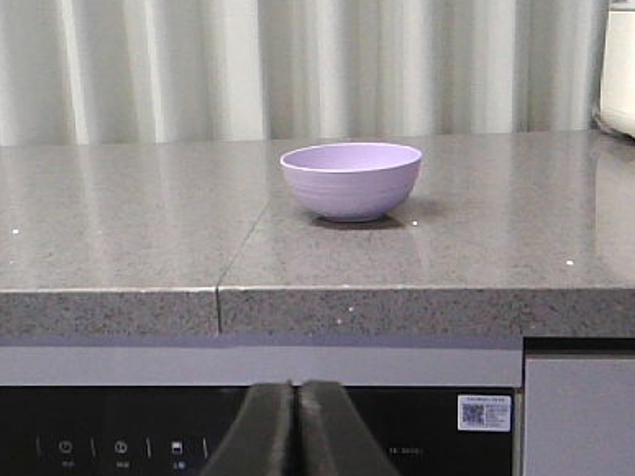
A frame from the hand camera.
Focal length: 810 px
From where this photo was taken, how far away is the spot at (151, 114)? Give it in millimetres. Its depth is about 1260 millimetres.
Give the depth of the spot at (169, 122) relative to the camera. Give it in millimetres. Approximately 1251 millimetres.
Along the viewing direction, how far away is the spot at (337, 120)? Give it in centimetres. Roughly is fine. Maybe 120 centimetres.
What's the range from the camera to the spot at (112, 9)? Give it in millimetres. About 1221 millimetres.
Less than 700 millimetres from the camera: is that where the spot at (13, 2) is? no
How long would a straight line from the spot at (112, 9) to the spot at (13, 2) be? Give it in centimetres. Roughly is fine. Estimated: 15 centimetres.
